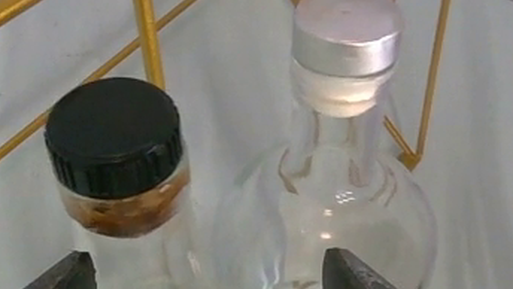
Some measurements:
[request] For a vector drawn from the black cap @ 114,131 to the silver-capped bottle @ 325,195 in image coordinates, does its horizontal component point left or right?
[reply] Right
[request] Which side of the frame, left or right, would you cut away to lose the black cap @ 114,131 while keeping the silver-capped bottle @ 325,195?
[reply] Left
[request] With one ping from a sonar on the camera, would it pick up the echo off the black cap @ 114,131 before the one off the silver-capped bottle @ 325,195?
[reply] Yes
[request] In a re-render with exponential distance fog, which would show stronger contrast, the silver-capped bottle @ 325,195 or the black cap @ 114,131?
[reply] The black cap
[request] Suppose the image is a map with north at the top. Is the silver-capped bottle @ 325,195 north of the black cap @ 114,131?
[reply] No
